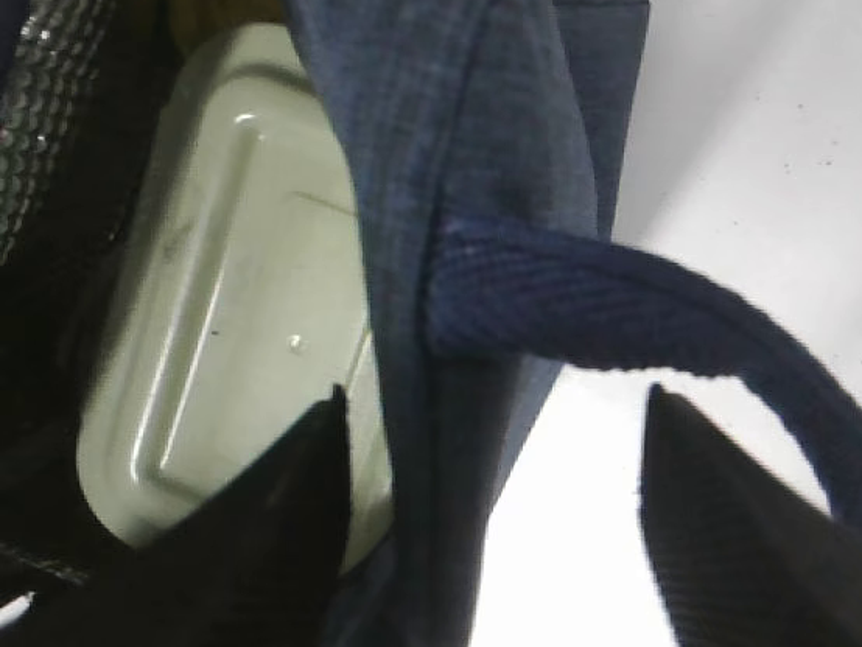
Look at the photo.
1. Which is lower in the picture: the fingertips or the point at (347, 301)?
The fingertips
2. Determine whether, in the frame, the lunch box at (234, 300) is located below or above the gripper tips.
Above
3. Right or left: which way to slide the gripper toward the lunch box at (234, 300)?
Left
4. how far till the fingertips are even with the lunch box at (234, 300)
2.9 inches
